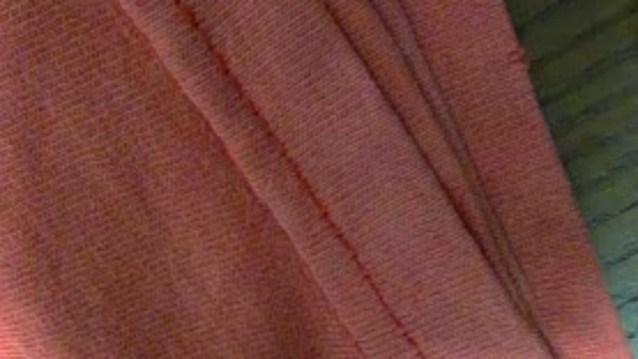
Seen from the camera, the point at 464,272 lies at a depth of 3.4 in.
The depth of the point at 618,81 is 3.3 in.
Measured from the camera, the point at 134,226 is 3.4 in away.
In camera coordinates, the point at 259,44 has a depth of 3.2 in.
As far as I can tell, the point at 348,298 is 3.5 in from the camera.
The distance from the camera to the point at 355,31 is 3.2 in.
The point at 533,12 appears at a camera distance of 3.2 in.
